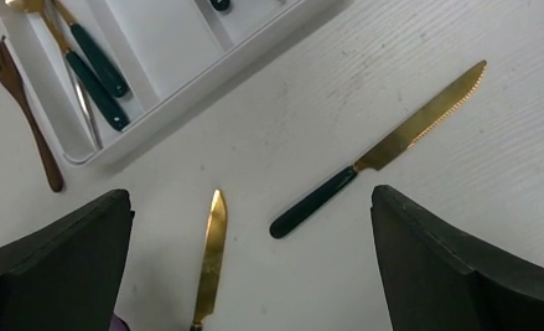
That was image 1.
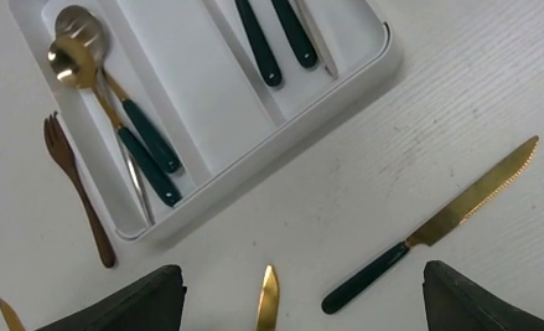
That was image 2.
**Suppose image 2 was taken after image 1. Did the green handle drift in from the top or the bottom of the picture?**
the top

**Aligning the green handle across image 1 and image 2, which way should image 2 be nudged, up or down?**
up

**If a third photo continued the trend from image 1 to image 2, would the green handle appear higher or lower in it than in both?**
lower

